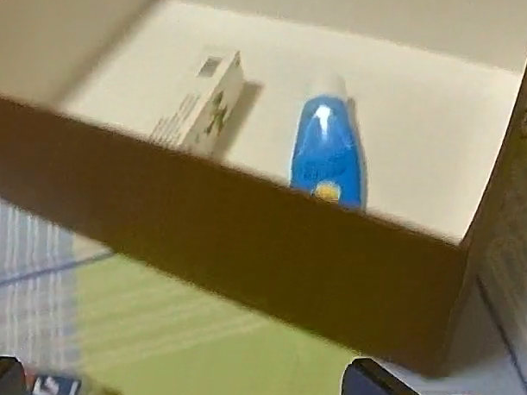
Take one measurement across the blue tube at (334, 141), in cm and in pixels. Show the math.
Real size ≈ 3.7 cm
Edges: (296, 141), (357, 141)
Size in pixels = 357 - 296 = 61 px
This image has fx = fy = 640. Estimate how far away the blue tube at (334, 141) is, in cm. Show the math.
Distance = focal length × real size / size in pixels = 640 × 3.7 / 61 = 38.8 cm
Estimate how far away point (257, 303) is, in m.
0.33
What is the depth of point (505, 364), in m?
0.29
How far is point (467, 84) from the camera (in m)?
0.41
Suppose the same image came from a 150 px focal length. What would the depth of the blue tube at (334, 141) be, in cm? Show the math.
Distance = focal length × real size / size in pixels = 150 × 3.7 / 61 = 9.1 cm
